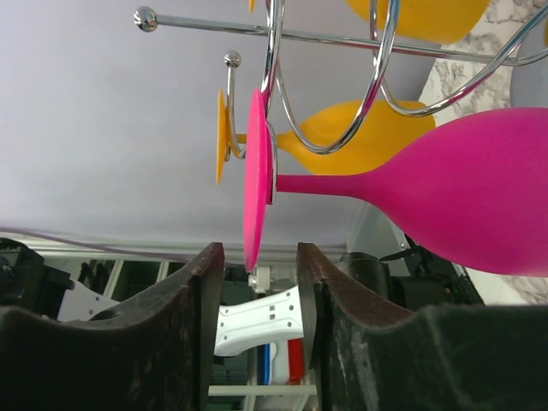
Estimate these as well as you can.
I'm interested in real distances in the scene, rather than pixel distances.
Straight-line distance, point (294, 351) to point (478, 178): 2.34 m.
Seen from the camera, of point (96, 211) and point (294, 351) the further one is point (294, 351).
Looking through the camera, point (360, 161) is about 0.25 m away.
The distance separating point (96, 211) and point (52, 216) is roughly 0.09 m.
